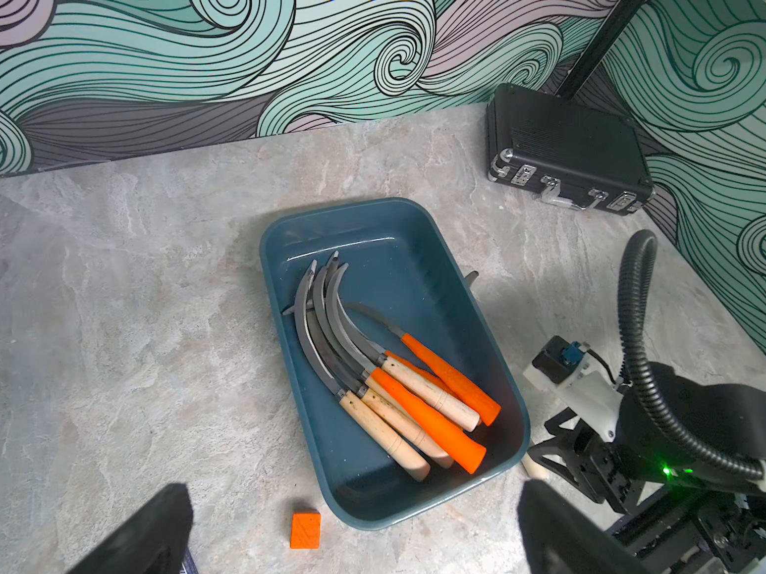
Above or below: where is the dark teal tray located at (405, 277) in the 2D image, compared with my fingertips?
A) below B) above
B
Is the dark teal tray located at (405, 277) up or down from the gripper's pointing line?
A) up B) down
B
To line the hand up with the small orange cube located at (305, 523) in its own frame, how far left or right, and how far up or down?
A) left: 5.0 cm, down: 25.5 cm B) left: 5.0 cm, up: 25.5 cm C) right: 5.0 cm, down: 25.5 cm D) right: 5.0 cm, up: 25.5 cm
A
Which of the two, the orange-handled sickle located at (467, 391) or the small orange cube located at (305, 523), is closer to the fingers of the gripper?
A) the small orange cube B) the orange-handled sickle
A
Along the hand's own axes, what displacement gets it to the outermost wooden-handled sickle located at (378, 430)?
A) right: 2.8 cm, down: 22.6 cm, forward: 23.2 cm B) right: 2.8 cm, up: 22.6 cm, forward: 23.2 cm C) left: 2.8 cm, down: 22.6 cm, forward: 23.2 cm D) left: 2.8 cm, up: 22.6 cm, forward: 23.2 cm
A
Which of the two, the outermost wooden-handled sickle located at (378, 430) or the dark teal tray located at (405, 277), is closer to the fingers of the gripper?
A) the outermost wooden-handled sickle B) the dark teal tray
A
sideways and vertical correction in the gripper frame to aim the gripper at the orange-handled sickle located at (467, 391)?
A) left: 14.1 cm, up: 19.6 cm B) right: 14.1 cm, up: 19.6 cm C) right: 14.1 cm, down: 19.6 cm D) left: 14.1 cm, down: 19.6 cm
C
